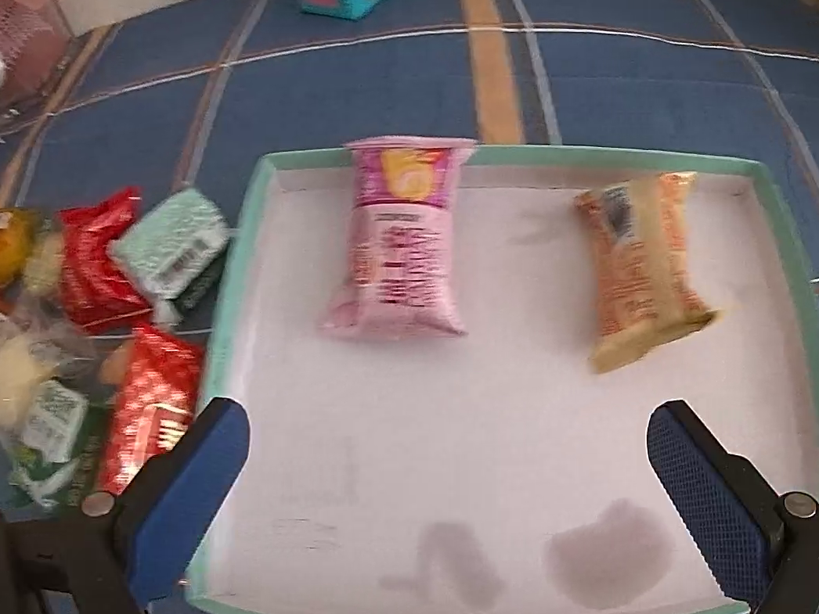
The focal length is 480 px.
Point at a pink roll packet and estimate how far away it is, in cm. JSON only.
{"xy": [398, 286], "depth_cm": 20.8}
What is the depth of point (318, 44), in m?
0.347
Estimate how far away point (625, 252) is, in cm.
20.4
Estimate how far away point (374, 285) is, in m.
0.207
